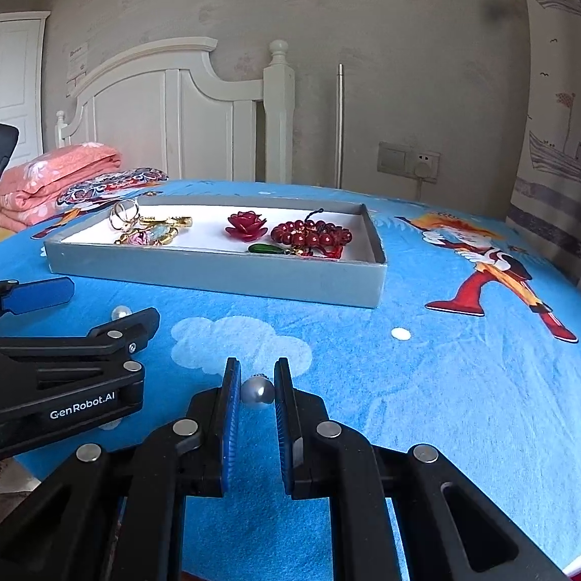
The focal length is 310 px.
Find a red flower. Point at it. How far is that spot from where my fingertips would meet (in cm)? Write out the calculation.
Where the fingertips would meet: at (260, 378), depth: about 12.9 cm
Red flower: at (248, 224), depth: about 30.2 cm
Ahead = object depth - fingertip depth = 30.2 - 12.9 = 17.3 cm
Right of the fingertips: about -1.0 cm
Down from the fingertips: about -10.4 cm
Straight-line distance = sqrt(ahead^2 + right^2 + down^2) = sqrt(17.3^2 + (-1.0)^2 + (-10.4)^2) = 20.2 cm
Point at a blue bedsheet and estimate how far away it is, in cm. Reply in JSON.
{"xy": [405, 377], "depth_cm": 14.4}
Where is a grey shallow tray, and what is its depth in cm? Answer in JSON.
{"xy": [276, 276], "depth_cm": 20.4}
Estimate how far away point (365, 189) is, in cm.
84.1
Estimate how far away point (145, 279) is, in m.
0.232
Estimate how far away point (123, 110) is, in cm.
113.5
